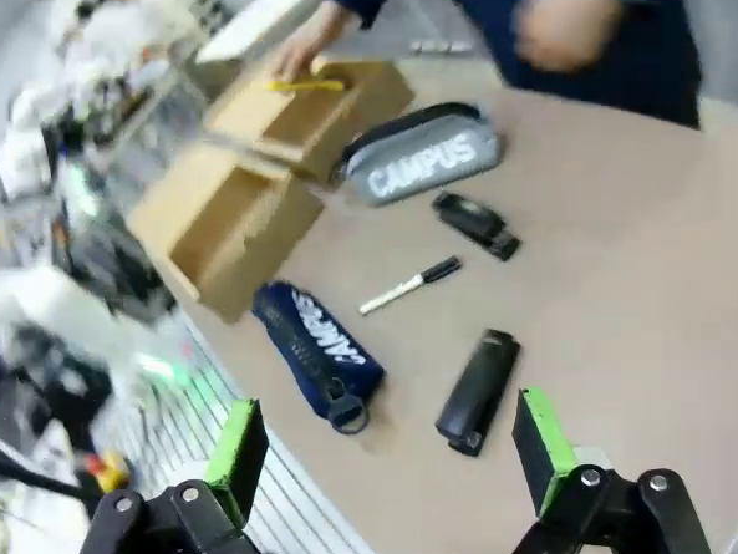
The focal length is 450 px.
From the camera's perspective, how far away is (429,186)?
0.609 meters

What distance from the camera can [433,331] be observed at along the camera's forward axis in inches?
19.56

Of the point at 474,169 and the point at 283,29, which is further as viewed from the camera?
the point at 283,29

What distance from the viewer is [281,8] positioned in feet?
5.423

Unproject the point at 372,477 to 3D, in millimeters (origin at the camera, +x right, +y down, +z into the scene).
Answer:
(4, 209, 443)

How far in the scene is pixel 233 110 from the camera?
88.2 centimetres

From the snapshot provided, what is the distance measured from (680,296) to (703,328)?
0.131 ft

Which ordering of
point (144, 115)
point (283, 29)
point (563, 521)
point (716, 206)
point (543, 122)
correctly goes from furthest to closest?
point (144, 115), point (283, 29), point (543, 122), point (716, 206), point (563, 521)

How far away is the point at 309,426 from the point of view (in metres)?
0.518

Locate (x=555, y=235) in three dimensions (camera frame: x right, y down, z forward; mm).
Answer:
(206, -46, 473)

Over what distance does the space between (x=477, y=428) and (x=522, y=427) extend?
0.982 ft

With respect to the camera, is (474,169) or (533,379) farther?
(474,169)

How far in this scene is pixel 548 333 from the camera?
42.5 centimetres

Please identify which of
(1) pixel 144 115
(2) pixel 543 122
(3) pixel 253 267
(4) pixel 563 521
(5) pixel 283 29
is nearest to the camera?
(4) pixel 563 521

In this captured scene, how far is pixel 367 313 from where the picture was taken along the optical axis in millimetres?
560

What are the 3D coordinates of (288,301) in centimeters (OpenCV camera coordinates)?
(-10.0, 3.1, 55.6)

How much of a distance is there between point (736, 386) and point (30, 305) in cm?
102.0

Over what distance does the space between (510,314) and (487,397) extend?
0.341ft

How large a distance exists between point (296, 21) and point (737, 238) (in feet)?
6.023

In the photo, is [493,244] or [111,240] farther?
[111,240]

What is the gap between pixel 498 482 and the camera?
0.375 m

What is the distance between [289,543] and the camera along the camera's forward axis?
0.587 m

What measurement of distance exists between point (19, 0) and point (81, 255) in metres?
4.021
